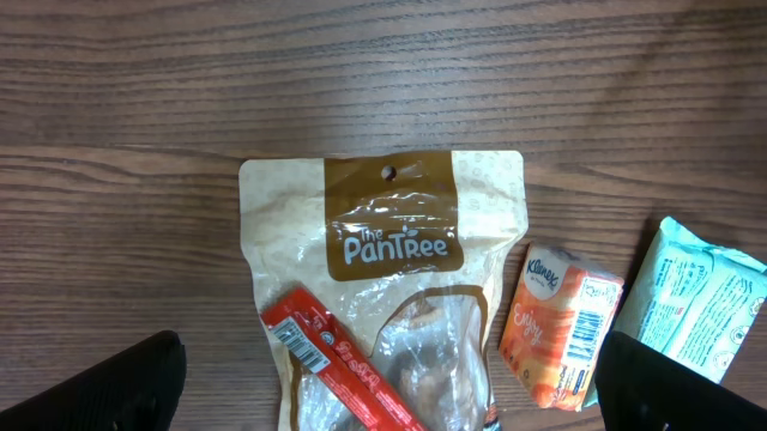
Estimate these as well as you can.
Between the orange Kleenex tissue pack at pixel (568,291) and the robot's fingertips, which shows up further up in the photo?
The orange Kleenex tissue pack at pixel (568,291)
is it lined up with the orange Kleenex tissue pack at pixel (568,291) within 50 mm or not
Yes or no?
No
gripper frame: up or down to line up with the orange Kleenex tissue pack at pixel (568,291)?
Down
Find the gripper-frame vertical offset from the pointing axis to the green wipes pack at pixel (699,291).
Down by 68 mm
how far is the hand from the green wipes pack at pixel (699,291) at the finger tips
About 229 mm
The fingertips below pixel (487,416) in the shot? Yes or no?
No
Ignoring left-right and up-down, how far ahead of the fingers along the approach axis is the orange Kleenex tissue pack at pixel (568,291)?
About 84 mm
